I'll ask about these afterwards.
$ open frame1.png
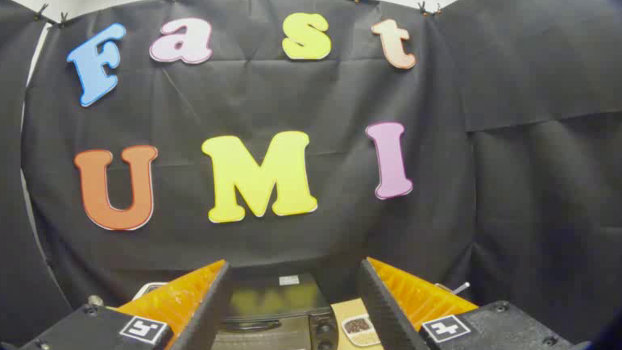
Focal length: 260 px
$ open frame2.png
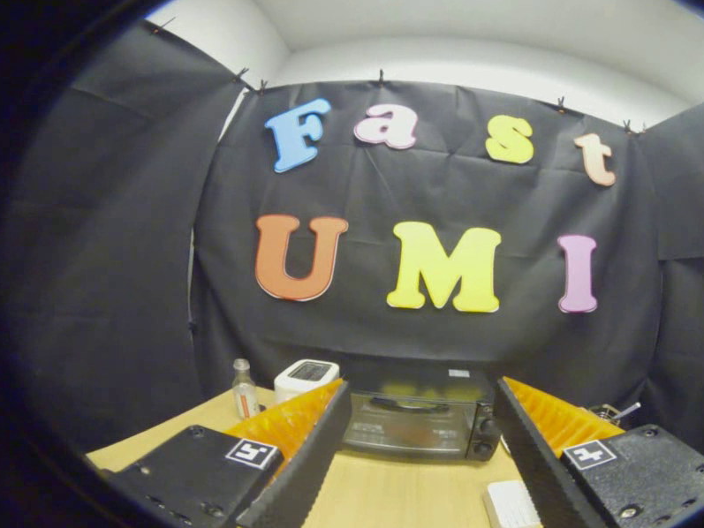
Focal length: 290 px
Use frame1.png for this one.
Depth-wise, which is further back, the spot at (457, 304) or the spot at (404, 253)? The spot at (404, 253) is further away.
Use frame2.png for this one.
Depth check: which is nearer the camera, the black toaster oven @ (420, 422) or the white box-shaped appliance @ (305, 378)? Closer: the black toaster oven
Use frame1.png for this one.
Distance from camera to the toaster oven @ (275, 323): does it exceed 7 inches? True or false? true
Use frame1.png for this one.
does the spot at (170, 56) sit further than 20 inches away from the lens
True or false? true
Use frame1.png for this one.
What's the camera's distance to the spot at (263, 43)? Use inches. About 32.6 inches.
